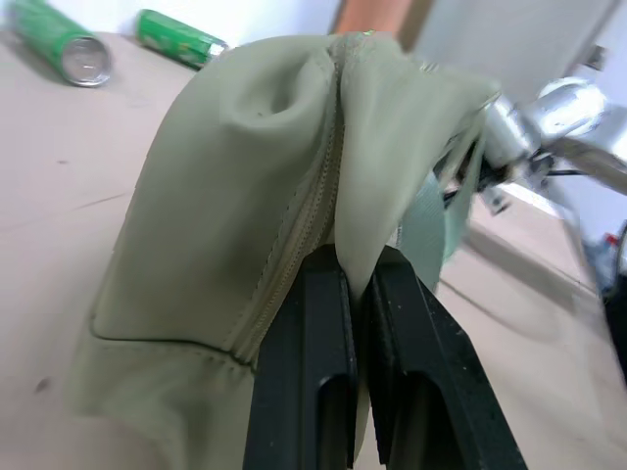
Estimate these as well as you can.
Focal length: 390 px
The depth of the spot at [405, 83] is 3.7in.
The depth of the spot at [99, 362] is 4.2in.
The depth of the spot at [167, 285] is 3.7in.
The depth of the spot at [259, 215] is 3.6in.
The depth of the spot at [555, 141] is 13.9in.
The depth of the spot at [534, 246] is 19.4in.
